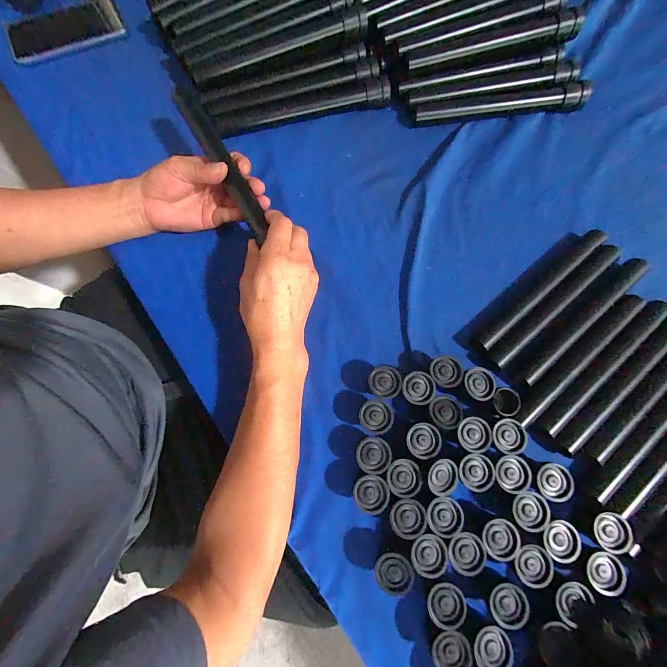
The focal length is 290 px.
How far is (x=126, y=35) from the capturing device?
0.429 meters

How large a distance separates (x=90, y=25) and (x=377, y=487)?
0.795 m

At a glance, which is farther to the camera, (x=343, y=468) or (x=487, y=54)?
(x=487, y=54)

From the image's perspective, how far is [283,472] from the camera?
0.890ft

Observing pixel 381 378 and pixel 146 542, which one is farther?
pixel 146 542

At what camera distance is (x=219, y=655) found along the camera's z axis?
213 millimetres

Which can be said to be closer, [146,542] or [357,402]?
[357,402]

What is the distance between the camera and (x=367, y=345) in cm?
35.9

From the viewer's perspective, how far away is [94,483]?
25.2 cm

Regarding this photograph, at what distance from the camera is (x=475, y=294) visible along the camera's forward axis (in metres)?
0.376

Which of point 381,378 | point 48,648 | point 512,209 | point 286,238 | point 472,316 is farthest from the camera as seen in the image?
point 512,209

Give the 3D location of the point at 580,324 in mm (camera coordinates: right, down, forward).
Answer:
(290, -11, 345)

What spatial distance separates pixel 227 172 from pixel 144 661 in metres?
0.401

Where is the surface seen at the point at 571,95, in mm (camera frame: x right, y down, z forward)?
(339, -338, 419)

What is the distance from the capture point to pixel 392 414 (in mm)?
312

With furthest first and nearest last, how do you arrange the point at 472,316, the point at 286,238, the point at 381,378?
the point at 472,316, the point at 381,378, the point at 286,238

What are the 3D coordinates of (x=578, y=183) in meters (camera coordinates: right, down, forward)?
(0.344, -0.210, 0.412)

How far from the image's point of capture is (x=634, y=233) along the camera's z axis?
1.294 ft

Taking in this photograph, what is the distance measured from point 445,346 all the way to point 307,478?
221 mm

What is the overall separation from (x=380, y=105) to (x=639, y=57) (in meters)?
0.435

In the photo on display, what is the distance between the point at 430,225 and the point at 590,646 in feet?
1.455

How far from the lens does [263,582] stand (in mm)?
243

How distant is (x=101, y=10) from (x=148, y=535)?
2.547 ft
